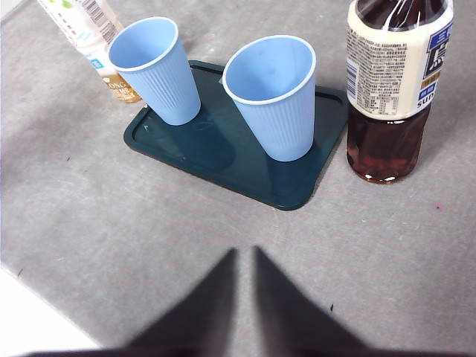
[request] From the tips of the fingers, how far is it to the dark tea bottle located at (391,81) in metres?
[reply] 0.152
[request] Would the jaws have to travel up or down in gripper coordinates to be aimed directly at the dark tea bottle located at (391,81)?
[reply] up
